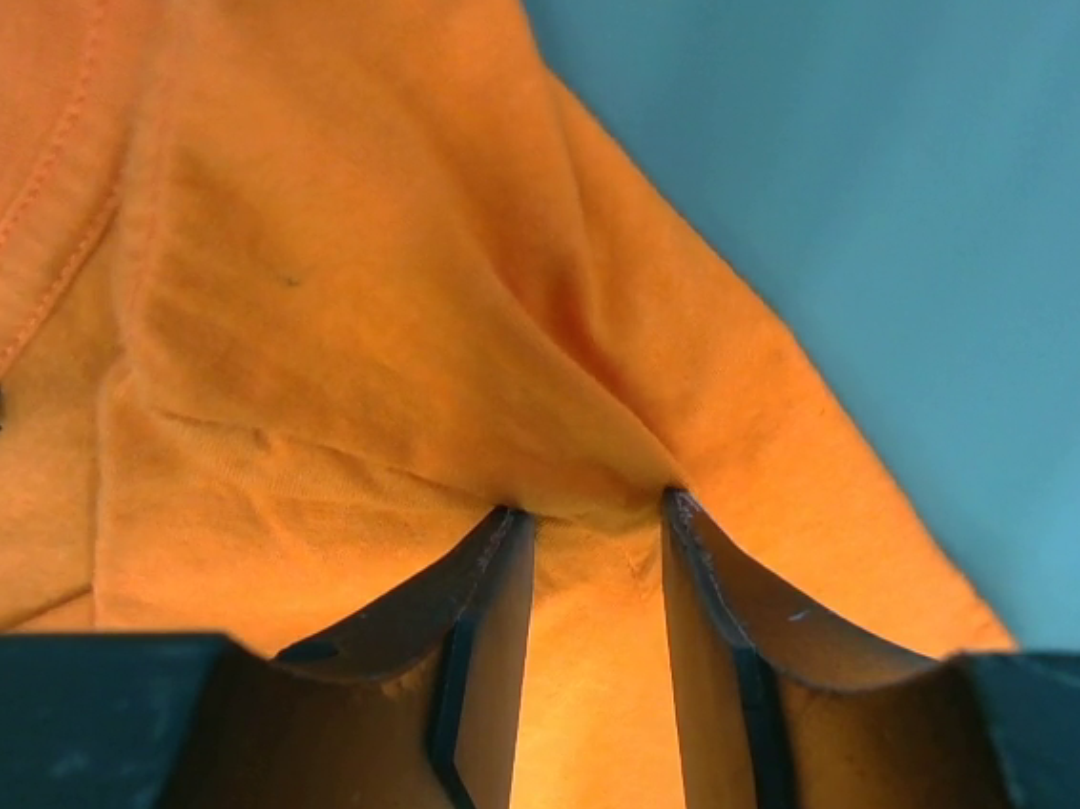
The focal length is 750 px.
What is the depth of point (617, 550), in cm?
15.7
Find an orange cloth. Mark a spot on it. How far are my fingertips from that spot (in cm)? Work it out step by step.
Where the fingertips would meet: at (594, 509), depth ≈ 14.9 cm
Orange cloth: at (382, 298), depth ≈ 12.1 cm
Forward = object depth − fingertip depth = 12.1 − 14.9 = -2.8 cm
Right of the fingertips ≈ -3.5 cm
Down from the fingertips ≈ -3.8 cm
Distance = √(forward² + right² + down²) = √((-2.8)² + (-3.5)² + (-3.8)²) = 5.9 cm
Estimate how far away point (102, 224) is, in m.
0.110
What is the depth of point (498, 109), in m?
0.112
